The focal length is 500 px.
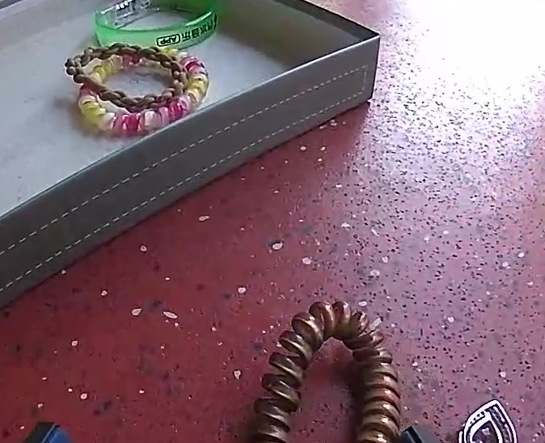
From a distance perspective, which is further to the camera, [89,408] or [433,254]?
[433,254]

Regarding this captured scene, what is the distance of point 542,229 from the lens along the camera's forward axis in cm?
19.3

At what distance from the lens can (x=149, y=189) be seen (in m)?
0.17

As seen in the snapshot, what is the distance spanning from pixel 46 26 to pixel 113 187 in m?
0.21

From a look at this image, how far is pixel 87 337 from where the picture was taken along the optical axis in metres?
0.15

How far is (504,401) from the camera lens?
0.14 meters

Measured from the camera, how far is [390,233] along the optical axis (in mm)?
185

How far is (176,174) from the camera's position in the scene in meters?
0.18

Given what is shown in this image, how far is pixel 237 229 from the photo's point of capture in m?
0.18

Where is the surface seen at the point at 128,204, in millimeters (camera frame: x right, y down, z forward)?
(-50, -7, 171)

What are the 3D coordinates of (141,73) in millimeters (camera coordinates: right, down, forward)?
(-67, -80, 250)

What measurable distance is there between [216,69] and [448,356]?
0.600 ft

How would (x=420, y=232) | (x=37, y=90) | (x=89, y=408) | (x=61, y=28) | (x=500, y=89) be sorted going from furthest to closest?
(x=61, y=28)
(x=500, y=89)
(x=37, y=90)
(x=420, y=232)
(x=89, y=408)

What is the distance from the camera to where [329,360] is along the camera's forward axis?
0.15 metres

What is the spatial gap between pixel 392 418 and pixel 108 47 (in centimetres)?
21.9

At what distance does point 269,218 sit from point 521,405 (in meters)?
0.11

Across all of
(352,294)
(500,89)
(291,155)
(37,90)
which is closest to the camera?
(352,294)

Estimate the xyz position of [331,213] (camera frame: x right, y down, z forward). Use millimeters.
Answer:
(23, -3, 190)

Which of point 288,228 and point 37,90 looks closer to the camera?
point 288,228

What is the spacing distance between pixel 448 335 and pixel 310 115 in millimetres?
112

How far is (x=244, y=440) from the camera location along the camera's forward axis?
5.06 inches

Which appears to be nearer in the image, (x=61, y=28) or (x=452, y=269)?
(x=452, y=269)
